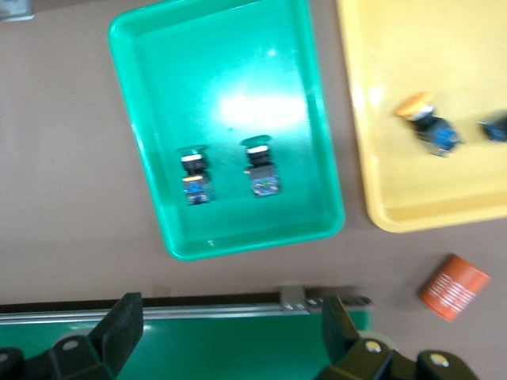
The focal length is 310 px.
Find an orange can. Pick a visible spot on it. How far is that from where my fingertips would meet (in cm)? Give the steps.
Where the fingertips would meet: at (235, 302), depth ~ 16.4 cm
Orange can: at (454, 287), depth ~ 39.9 cm
Forward = object depth - fingertip depth = 39.9 - 16.4 = 23.5 cm
Right of the fingertips ~ 27.2 cm
Down from the fingertips ~ 6.7 cm
Distance = sqrt(forward**2 + right**2 + down**2) = sqrt(23.5**2 + 27.2**2 + 6.7**2) = 36.6 cm
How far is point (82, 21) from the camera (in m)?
0.406
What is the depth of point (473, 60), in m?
0.372
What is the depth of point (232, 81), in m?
0.405
